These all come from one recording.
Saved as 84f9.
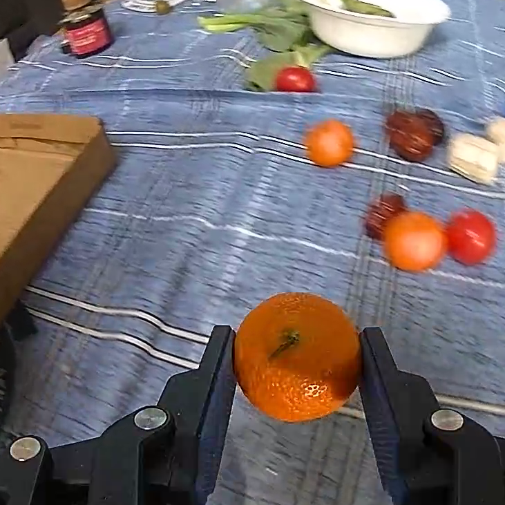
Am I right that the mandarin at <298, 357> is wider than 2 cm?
yes
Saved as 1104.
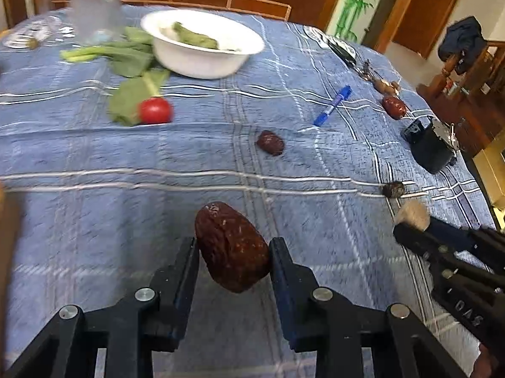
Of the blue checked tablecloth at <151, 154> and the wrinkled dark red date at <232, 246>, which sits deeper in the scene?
the blue checked tablecloth
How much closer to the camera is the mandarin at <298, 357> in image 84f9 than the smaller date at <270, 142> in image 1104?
14.1 cm
